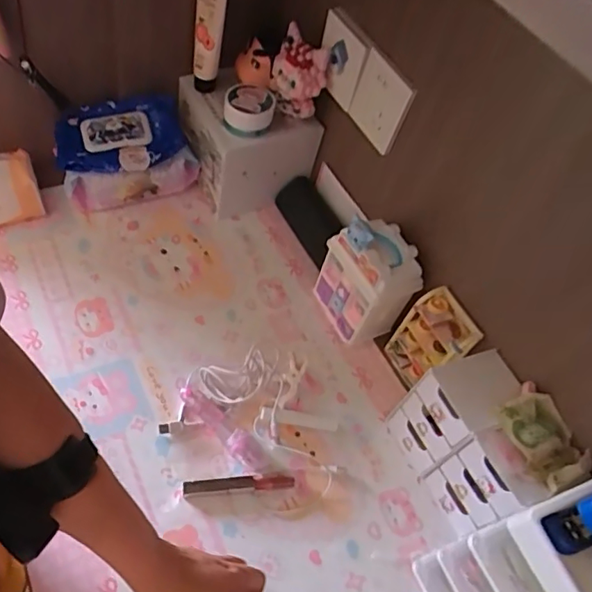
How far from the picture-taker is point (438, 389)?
0.60m

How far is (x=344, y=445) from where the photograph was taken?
658 mm

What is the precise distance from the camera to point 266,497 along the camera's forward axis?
597 mm

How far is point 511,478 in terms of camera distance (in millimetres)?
546

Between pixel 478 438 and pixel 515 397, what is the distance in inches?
2.28

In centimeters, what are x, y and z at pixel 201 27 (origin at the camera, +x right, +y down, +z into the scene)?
(-13.1, -33.9, 74.0)

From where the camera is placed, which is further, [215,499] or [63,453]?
[215,499]

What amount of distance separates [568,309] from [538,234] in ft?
0.34

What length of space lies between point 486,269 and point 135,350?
1.585 feet

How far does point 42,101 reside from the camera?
28.64 inches

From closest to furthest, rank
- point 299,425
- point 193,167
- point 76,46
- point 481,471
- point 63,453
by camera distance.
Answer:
point 63,453, point 481,471, point 299,425, point 76,46, point 193,167

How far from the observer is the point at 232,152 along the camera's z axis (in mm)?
762

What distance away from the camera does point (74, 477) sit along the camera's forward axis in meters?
0.37

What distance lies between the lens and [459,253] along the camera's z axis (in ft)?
2.65

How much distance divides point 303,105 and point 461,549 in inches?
22.65

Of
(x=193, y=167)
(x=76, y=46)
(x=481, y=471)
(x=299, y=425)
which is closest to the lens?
(x=481, y=471)

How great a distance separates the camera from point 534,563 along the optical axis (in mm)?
429

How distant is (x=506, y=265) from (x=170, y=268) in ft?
1.46

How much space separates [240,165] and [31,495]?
0.54 metres

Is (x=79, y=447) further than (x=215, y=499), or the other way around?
(x=215, y=499)

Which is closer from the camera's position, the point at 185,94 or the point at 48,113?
the point at 48,113

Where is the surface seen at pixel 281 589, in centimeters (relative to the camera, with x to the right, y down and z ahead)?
(-1.6, 31.4, 54.5)

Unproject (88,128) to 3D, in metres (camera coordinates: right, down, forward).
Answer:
(-0.298, -0.233, 0.761)
